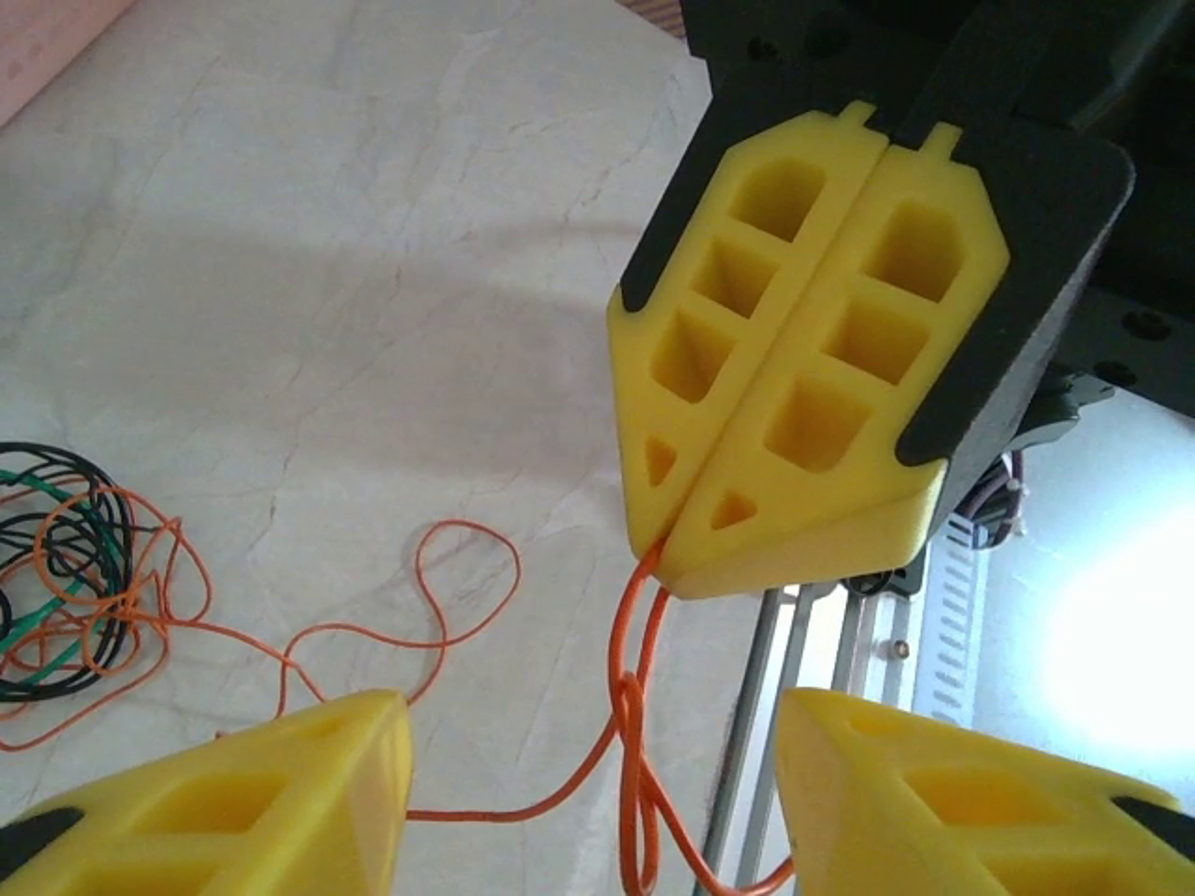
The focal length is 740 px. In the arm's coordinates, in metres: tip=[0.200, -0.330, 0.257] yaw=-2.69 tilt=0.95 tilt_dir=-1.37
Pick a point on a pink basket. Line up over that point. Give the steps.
Pink basket: at (43, 32)
Where the gripper would land: (393, 782)
Offset right in the picture ≈ -0.195 m
Offset up in the picture ≈ 0.309 m
Picture right, in the arm's axes = (cos(yaw), sin(yaw)) = (cos(-2.69), sin(-2.69)) = (-0.900, -0.436)
Picture up, in the arm's axes = (-sin(yaw), cos(yaw)) = (0.436, -0.900)
Move = offset right × picture right + offset up × picture up = -0.195 × (-0.900, -0.436) + 0.309 × (0.436, -0.900) = (0.310, -0.193) m
Goal = tip + move = (0.200, -0.330) + (0.310, -0.193) = (0.510, -0.523) m
Distance to move = √(0.310² + (-0.193)²) = 0.365 m
Lined up before the move (within 0.02 m)? 0.365 ≥ 0.02, so no
